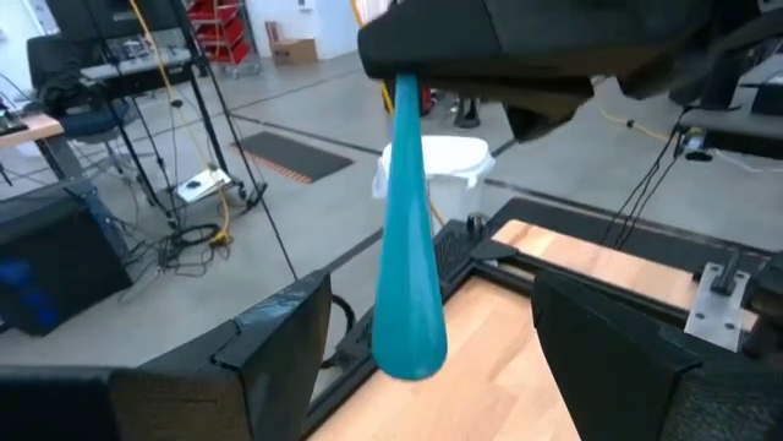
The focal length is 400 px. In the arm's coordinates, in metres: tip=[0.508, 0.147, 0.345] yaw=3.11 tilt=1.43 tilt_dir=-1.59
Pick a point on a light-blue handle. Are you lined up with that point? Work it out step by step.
Light-blue handle: at (409, 324)
Going straight down, the gripper lands at: (431, 293)
Offset right in the picture ≈ -0.007 m
Offset up in the picture ≈ -0.011 m
Picture right, in the arm's axes = (cos(yaw), sin(yaw)) = (cos(3.11), sin(3.11)) = (-1.000, 0.032)
Picture up, in the arm's axes = (-sin(yaw), cos(yaw)) = (-0.032, -1.000)
Move = offset right × picture right + offset up × picture up = -0.007 × (-1.000, 0.032) + (-0.011) × (-0.032, -1.000) = (0.007, 0.011) m
Goal = tip + move = (0.508, 0.147) + (0.007, 0.011) = (0.515, 0.158) m
Distance to move = √(0.007² + 0.011²) = 0.013 m
Lined up (within 0.02 m)? 0.013 < 0.02, so yes
